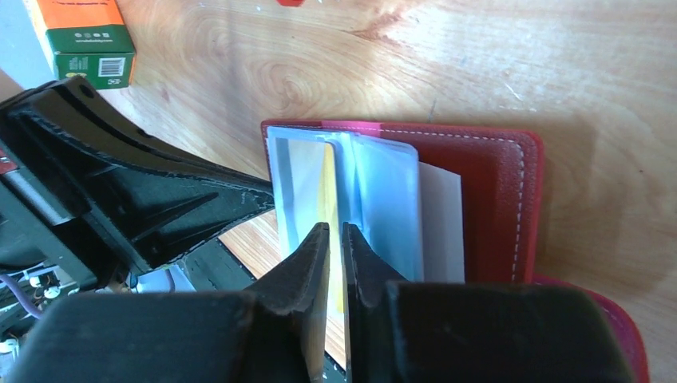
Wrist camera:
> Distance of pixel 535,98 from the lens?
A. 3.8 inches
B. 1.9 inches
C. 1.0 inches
A.
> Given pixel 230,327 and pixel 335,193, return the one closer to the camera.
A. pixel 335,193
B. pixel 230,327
B.
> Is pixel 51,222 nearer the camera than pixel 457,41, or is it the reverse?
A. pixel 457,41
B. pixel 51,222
A.
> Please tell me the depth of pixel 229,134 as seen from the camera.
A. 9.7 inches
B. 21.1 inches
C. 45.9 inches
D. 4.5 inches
A.
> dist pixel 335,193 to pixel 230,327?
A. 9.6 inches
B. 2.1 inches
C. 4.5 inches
C.
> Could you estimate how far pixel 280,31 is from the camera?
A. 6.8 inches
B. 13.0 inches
A.
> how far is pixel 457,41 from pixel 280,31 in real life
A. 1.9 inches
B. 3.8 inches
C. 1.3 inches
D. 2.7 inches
B.
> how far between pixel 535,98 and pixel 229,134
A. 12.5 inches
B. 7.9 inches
B.
